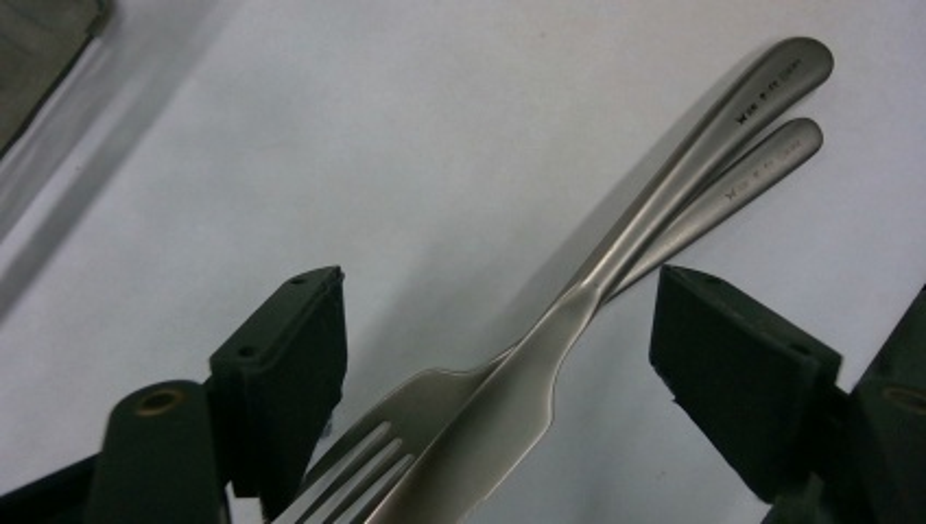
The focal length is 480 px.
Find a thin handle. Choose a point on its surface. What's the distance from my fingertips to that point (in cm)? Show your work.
Where the fingertips would meet: pixel (503, 293), depth: about 11.4 cm
Thin handle: pixel (791, 68), depth: about 14.1 cm
Forward = object depth - fingertip depth = 14.1 - 11.4 = 2.7 cm
Right of the fingertips: about 8.9 cm
Down from the fingertips: about -6.6 cm
Total distance = sqrt(forward^2 + right^2 + down^2) = sqrt(2.7^2 + 8.9^2 + (-6.6)^2) = 11.4 cm
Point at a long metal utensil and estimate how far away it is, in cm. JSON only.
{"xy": [455, 429], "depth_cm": 13.2}
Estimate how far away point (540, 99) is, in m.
0.141
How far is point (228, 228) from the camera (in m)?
0.135
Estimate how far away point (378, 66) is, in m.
0.138
